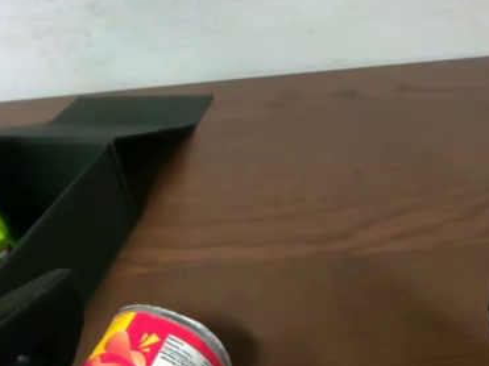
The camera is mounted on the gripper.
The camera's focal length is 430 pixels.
**Question:** Please find the distance between the can at (x=157, y=349) and the gripper's fingertips. (in inches) Just the number.
**Answer:** 4.8

